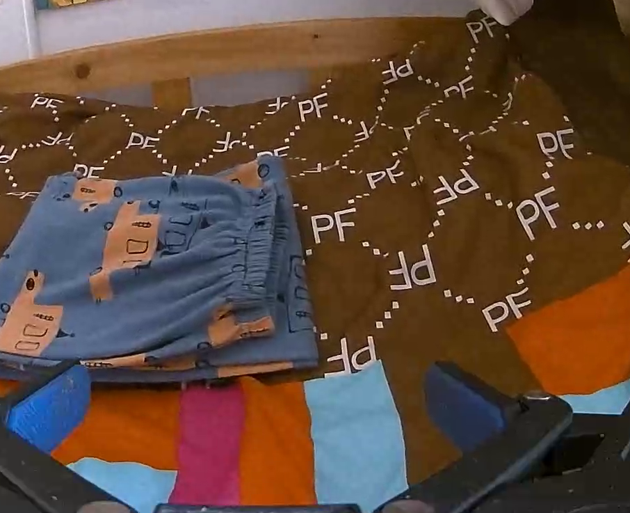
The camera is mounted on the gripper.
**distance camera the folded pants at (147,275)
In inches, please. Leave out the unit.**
12.5

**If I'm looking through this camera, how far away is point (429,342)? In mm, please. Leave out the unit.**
300

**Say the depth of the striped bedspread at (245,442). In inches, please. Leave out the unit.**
9.3

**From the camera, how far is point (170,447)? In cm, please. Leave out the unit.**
25.0

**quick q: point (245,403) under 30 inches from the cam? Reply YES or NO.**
YES.

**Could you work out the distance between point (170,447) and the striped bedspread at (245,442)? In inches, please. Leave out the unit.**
1.7

